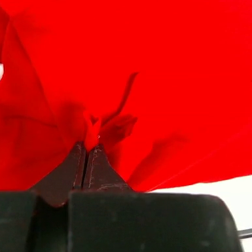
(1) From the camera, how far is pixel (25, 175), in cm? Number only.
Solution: 18
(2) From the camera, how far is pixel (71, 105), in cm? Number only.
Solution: 17
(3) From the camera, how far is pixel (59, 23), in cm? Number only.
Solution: 15
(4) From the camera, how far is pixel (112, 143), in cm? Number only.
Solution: 19
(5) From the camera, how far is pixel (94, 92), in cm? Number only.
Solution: 17
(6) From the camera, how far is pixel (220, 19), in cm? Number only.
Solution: 18
